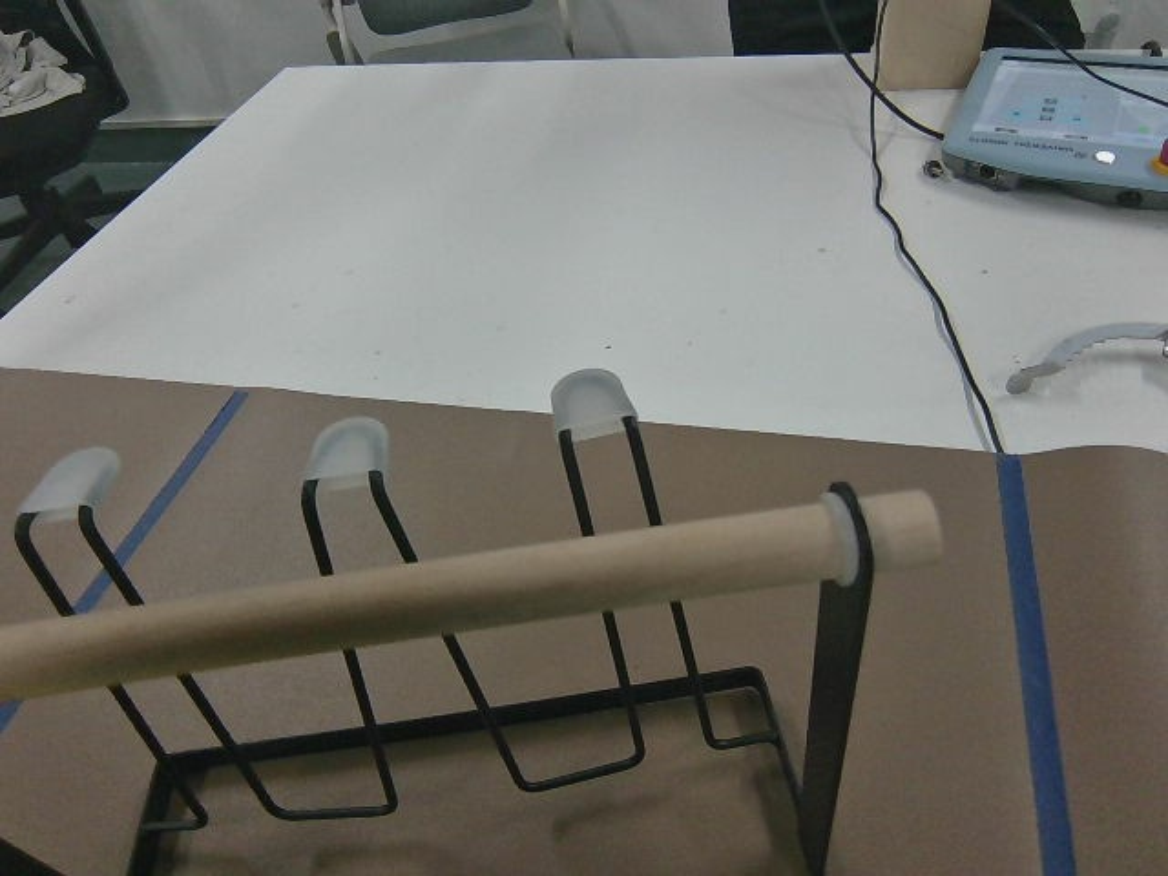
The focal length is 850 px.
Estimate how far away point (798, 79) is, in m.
0.912
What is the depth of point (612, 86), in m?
0.961
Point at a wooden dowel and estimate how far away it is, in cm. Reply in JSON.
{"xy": [792, 546], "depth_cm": 15.1}
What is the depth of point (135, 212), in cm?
88.4
